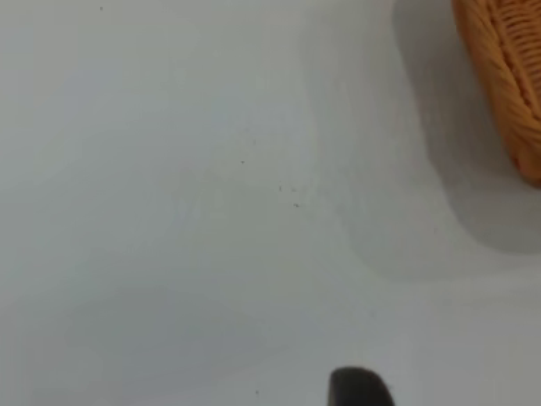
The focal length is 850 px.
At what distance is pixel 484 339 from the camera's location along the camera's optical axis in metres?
0.421

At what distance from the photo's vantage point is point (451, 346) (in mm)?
419

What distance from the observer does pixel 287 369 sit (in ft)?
1.338

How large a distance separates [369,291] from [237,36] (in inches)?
7.48

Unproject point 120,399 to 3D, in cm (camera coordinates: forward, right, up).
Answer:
(39.5, -7.1, -9.3)

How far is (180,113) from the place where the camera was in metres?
0.495

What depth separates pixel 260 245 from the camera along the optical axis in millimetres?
447

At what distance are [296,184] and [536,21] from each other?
16.3 centimetres

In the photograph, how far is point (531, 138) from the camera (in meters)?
0.387

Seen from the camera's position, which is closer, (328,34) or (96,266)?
(96,266)

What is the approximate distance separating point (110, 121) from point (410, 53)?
0.186 metres

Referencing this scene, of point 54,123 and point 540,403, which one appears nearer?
point 540,403

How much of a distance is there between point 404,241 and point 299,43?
0.494 feet

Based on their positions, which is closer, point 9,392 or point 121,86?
point 9,392

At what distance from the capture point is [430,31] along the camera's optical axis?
53.6cm

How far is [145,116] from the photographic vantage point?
0.492 metres

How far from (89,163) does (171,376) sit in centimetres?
13.7

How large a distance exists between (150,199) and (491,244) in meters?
0.181

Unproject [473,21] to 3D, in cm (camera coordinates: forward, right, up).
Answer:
(40.9, 9.4, 8.4)

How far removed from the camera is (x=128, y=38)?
52.6cm

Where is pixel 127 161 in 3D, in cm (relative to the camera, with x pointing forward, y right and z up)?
(47.3, -8.0, 2.3)
